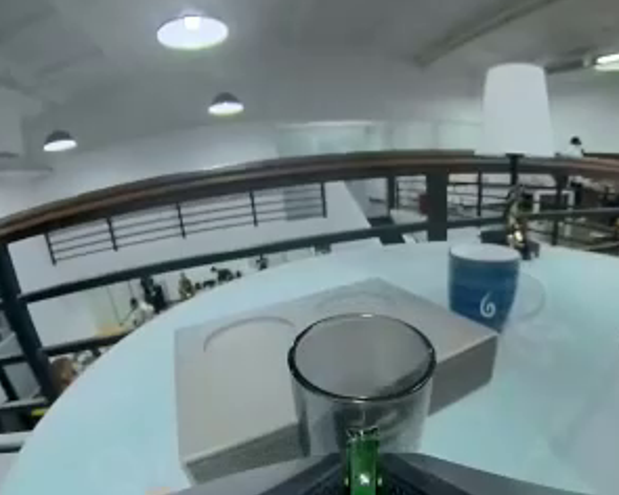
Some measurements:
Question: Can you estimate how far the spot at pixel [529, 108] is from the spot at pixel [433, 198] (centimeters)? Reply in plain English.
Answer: A string stretched from the spot at pixel [433, 198] to the spot at pixel [529, 108] would measure 47.7 cm.

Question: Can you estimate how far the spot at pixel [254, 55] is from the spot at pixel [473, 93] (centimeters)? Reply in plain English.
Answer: A string stretched from the spot at pixel [473, 93] to the spot at pixel [254, 55] would measure 462.1 cm.

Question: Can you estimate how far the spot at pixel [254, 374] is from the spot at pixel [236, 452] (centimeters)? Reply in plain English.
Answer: A string stretched from the spot at pixel [236, 452] to the spot at pixel [254, 374] would measure 6.7 cm.

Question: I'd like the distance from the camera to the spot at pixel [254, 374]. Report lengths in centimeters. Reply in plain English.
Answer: Judging by eye, the spot at pixel [254, 374] is 21.0 cm from the camera.

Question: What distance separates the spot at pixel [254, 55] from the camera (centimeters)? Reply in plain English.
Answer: Seen from the camera, the spot at pixel [254, 55] lies at a depth of 510.5 cm.

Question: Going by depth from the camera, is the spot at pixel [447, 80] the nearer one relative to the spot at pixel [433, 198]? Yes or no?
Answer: No.

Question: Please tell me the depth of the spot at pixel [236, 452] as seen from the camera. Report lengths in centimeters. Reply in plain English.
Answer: The depth at the spot at pixel [236, 452] is 14.5 cm.

